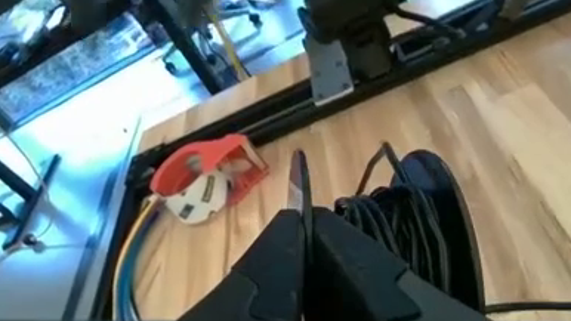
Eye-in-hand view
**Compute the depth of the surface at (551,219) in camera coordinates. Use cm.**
About 37.4 centimetres

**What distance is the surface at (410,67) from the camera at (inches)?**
About 21.9 inches

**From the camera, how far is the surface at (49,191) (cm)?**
About 275.2 centimetres

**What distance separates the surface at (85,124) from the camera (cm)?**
About 321.0 centimetres

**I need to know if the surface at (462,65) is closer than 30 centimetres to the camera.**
No

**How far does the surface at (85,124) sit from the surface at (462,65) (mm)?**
About 3106 millimetres

